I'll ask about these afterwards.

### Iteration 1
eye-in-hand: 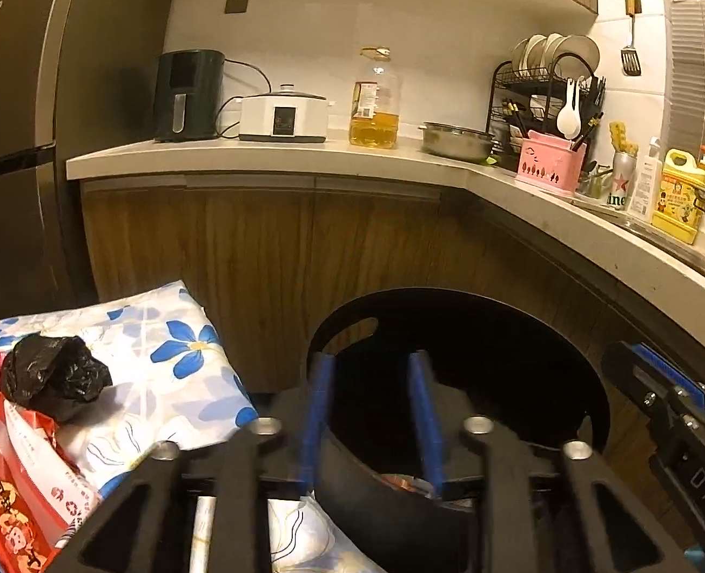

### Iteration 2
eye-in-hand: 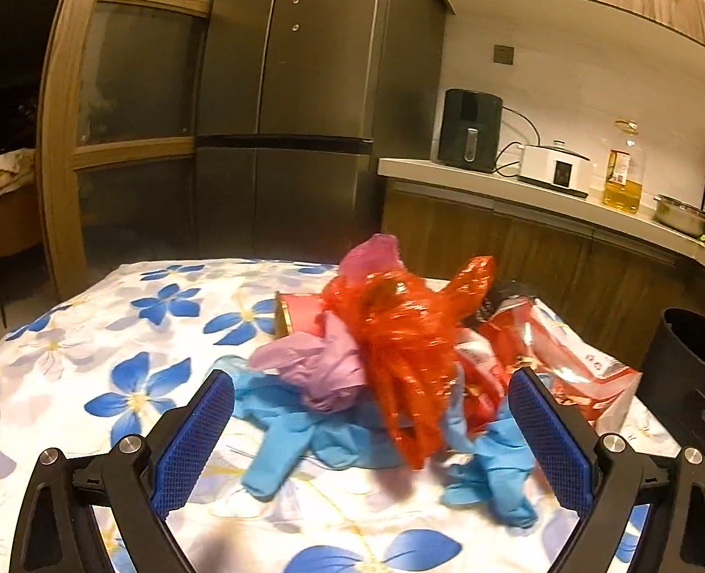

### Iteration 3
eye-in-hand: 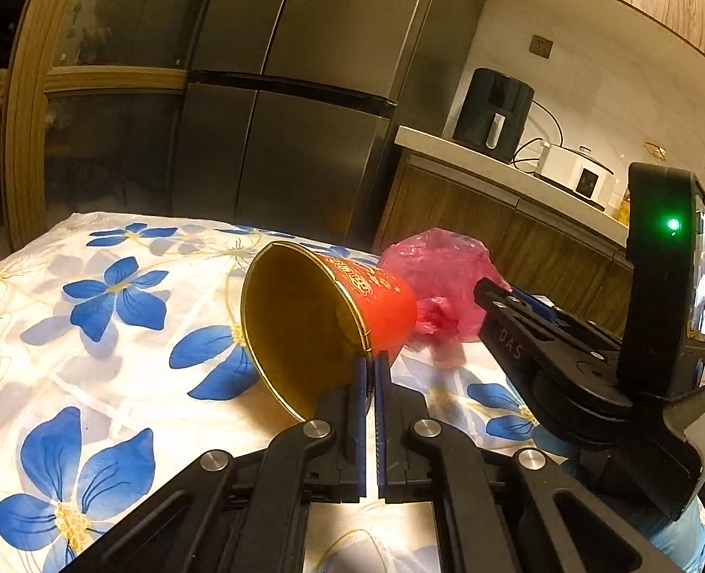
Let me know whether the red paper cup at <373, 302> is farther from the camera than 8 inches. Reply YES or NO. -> NO
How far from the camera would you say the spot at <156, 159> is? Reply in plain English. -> The spot at <156, 159> has a depth from the camera of 39.2 inches.
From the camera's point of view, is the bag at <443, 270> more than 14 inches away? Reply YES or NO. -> NO
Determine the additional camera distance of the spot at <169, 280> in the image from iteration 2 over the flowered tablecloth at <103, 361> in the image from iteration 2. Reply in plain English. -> The spot at <169, 280> in the image from iteration 2 is more remote from the camera than the flowered tablecloth at <103, 361> in the image from iteration 2 by 7.5 inches.
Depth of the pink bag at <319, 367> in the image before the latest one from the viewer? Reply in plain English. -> As far as I can tell, the pink bag at <319, 367> in the image before the latest one is 7.8 inches from the camera.
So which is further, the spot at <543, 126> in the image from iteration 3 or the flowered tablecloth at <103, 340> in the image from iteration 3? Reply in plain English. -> Depth comparison of the spot at <543, 126> in the image from iteration 3 and the flowered tablecloth at <103, 340> in the image from iteration 3: the farther is the spot at <543, 126> in the image from iteration 3.
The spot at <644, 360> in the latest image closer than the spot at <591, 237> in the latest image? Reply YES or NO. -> YES
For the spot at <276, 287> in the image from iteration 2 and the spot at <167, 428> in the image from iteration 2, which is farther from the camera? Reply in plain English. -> Comparing how far the spot at <276, 287> in the image from iteration 2 and the spot at <167, 428> in the image from iteration 2 are from the camera, the farther is the spot at <276, 287> in the image from iteration 2.
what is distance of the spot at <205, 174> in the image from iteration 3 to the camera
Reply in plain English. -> The spot at <205, 174> in the image from iteration 3 appears at a camera distance of 36.2 inches.
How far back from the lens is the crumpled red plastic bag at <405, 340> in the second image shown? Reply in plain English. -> Looking through the camera, the crumpled red plastic bag at <405, 340> in the second image shown is about 7.1 inches away.
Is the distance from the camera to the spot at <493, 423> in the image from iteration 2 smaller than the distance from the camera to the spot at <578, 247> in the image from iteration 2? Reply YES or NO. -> YES
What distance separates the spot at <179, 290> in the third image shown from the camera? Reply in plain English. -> The spot at <179, 290> in the third image shown appears at a camera distance of 9.2 inches.
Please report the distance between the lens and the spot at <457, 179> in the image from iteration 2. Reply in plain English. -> From the lens, the spot at <457, 179> in the image from iteration 2 is about 33.0 inches away.
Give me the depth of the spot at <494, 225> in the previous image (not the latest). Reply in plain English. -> From the lens, the spot at <494, 225> in the previous image (not the latest) is about 33.3 inches away.
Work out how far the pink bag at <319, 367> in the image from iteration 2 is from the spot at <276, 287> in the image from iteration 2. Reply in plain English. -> distance from the pink bag at <319, 367> in the image from iteration 2 to the spot at <276, 287> in the image from iteration 2 is roughly 9.7 inches
